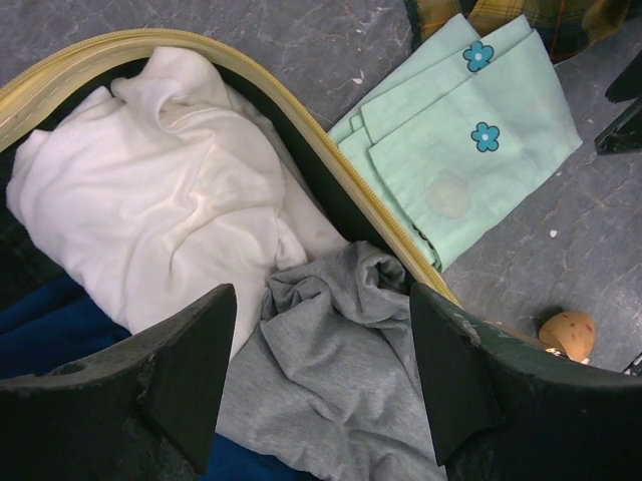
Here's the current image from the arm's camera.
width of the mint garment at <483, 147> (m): 0.109
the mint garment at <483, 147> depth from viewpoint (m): 0.333
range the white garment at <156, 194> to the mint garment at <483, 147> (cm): 26.0
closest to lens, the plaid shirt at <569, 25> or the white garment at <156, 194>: white garment
